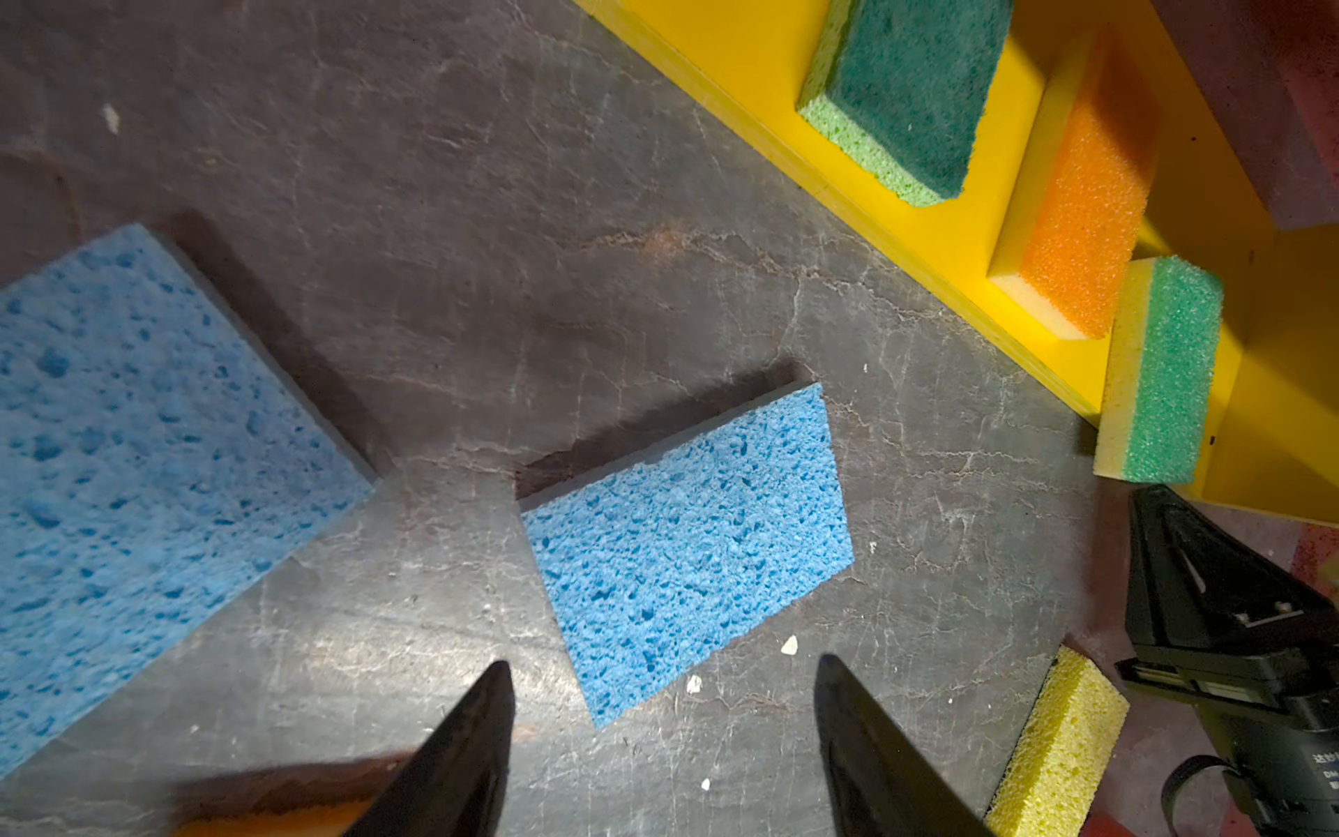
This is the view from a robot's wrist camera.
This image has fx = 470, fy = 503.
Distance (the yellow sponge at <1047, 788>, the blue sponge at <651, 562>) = 0.309 m
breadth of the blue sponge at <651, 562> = 0.077 m
